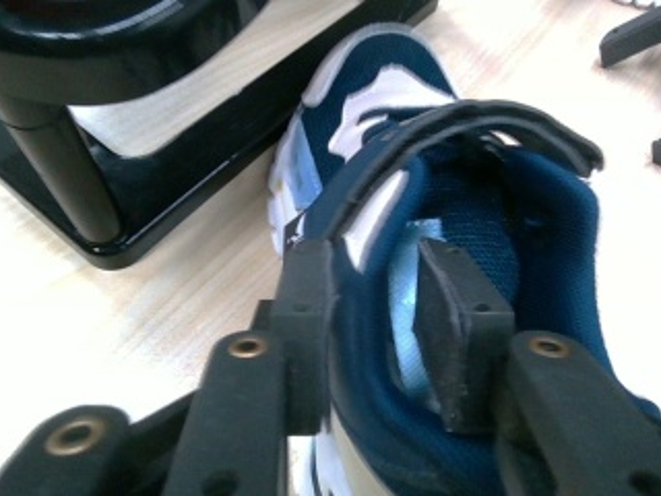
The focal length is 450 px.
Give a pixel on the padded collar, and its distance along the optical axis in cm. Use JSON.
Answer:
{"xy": [358, 352], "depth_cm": 8.9}

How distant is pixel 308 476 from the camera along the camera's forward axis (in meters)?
0.149

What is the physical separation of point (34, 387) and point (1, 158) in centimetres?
9.7

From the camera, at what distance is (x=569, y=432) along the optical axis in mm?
53

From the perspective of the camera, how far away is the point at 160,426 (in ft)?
0.214

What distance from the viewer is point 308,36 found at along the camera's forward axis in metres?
0.261

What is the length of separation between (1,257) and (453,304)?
181mm

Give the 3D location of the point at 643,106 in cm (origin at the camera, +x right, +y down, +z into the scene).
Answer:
(20.0, -9.0, 28.4)

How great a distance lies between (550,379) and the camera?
2.50 inches

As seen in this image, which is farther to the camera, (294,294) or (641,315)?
(641,315)

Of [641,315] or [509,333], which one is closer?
[509,333]

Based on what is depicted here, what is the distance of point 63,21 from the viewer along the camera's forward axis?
0.095m

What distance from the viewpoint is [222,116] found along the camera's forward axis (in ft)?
0.698

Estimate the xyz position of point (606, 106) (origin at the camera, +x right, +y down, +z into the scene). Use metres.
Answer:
(0.172, -0.088, 0.277)

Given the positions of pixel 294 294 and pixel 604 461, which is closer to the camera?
pixel 604 461

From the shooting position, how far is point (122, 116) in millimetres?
215

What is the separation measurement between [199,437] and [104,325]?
138 mm

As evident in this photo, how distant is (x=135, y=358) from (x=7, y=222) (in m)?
0.081
